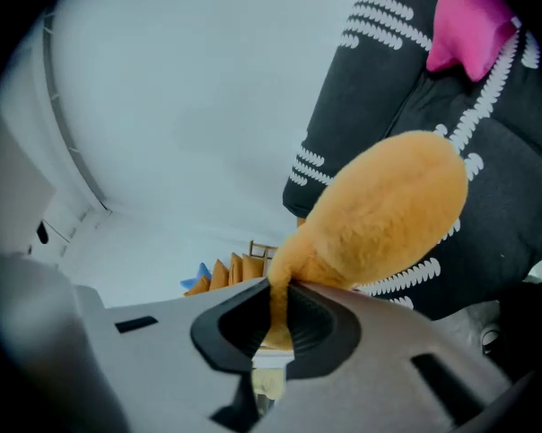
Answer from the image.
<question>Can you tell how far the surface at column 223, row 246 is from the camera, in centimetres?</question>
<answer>118.4 cm.</answer>
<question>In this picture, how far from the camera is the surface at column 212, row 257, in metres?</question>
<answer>1.106 m.</answer>
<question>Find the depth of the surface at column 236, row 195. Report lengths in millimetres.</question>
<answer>843 mm.</answer>
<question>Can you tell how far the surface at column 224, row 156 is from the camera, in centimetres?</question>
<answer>64.2 cm.</answer>
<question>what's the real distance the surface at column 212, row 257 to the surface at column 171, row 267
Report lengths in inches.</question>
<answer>14.1 in.</answer>
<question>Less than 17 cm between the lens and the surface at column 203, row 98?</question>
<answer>No.</answer>
